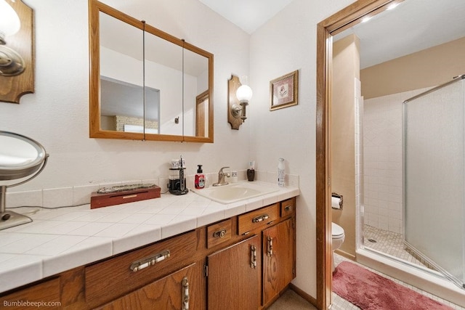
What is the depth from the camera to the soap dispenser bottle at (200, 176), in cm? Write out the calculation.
Opposite edges: (199, 164), (199, 189)
True size across the view ≈ 19.9 cm
Size in the image = 189 − 164 = 25 px
Focal length ≈ 160 px
Depth = focal length × true size ÷ size in the image = 160 × 19.9 ÷ 25 = 127.4 cm
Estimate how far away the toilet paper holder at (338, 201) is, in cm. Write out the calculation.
Opposite edges: (337, 193), (337, 209)
True size across the view ≈ 17.9 cm
Size in the image = 209 − 193 = 16 px
Depth = focal length × true size ÷ size in the image = 160 × 17.9 ÷ 16 = 179.0 cm
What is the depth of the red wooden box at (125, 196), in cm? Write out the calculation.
Opposite edges: (90, 200), (161, 189)
True size across the view ≈ 40.6 cm
Size in the image = √((161 − 90)² + (200 − 189)²) = 72 px
Depth = focal length × true size ÷ size in the image = 160 × 40.6 ÷ 72 = 90.2 cm
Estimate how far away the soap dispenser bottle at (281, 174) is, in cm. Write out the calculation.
Opposite edges: (281, 158), (281, 187)
True size across the view ≈ 24.6 cm
Size in the image = 187 − 158 = 29 px
Depth = focal length × true size ÷ size in the image = 160 × 24.6 ÷ 29 = 135.7 cm
